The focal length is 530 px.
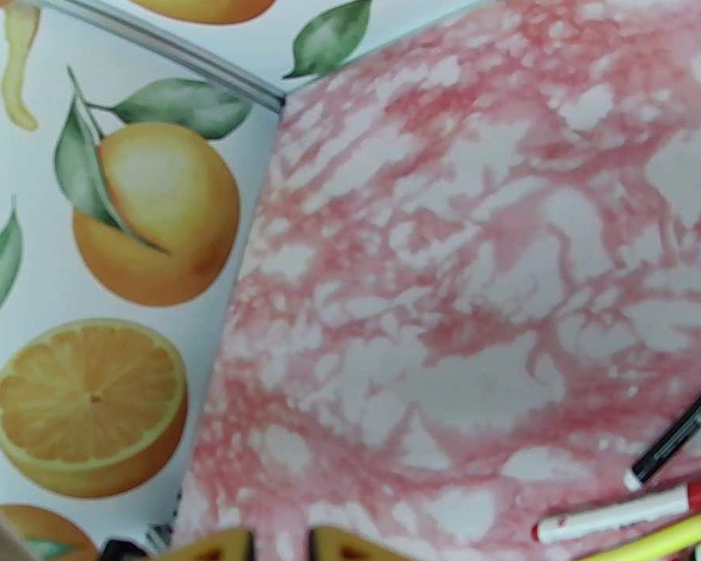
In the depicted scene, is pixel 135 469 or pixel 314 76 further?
pixel 314 76

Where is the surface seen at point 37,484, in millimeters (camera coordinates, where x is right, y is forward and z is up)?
(-439, 603, -293)

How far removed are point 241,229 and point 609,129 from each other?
0.603 m

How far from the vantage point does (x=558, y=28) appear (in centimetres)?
40.5

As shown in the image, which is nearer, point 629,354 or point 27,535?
point 629,354

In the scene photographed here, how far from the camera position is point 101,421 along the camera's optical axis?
0.672 m

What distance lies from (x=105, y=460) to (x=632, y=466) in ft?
2.253

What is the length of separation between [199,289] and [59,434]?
1.009ft

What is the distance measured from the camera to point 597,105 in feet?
1.171

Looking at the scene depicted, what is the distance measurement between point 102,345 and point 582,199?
632 millimetres

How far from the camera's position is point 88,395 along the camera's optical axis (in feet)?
2.172

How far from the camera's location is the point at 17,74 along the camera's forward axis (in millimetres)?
587

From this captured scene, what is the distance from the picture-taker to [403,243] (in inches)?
19.09

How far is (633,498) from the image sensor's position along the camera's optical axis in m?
0.254

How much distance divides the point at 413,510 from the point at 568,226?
241 millimetres

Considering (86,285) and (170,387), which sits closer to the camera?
(86,285)

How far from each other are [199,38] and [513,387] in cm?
66.3

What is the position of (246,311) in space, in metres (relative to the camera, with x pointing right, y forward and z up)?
(-0.134, 0.669, -0.039)

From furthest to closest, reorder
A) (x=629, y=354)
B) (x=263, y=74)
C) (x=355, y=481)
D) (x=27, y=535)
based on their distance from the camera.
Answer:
(x=263, y=74) → (x=27, y=535) → (x=355, y=481) → (x=629, y=354)

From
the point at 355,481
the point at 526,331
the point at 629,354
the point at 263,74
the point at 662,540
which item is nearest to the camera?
the point at 662,540

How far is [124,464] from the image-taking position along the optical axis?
2.268 ft

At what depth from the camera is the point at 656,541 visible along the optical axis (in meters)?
0.222

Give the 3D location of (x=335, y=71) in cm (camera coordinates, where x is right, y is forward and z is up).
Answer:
(-1.5, 69.6, 29.4)
